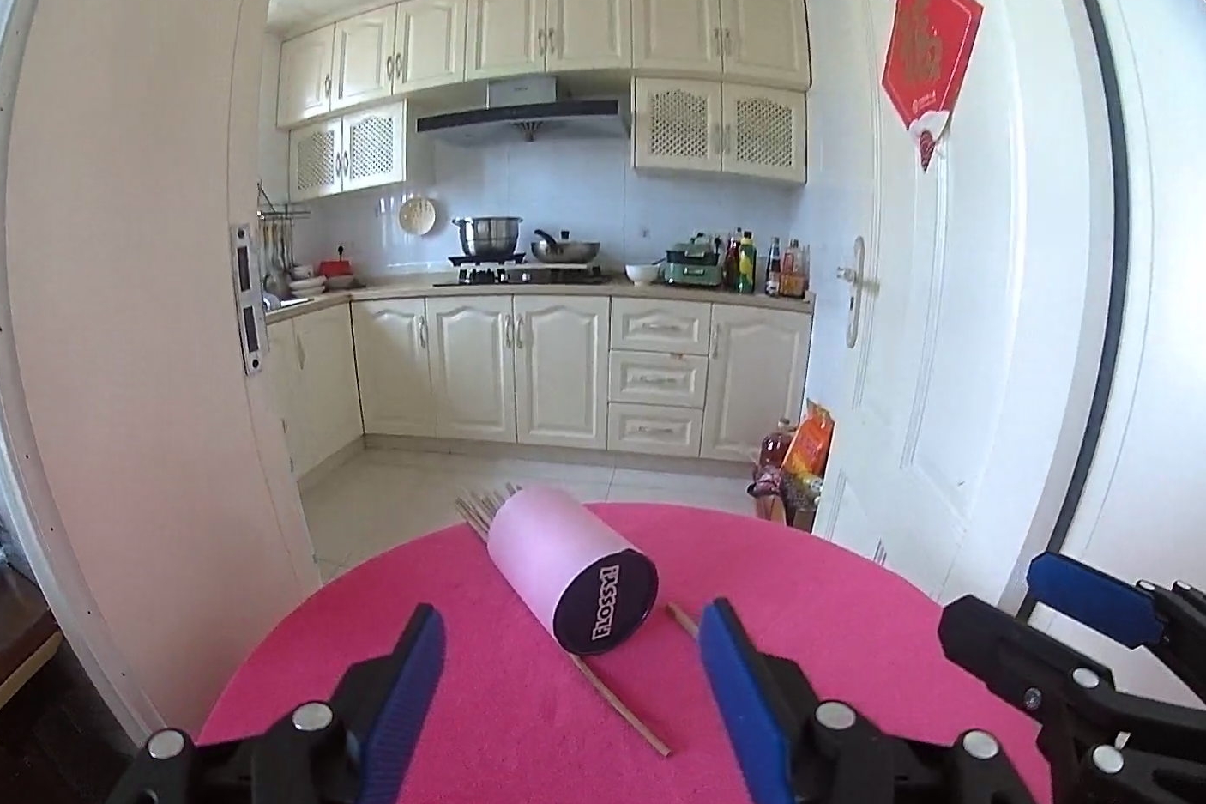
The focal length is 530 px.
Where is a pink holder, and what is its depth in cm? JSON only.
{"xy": [587, 584], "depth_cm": 30.5}
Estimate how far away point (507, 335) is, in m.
2.09
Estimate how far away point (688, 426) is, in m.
2.11
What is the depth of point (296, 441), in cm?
189.1
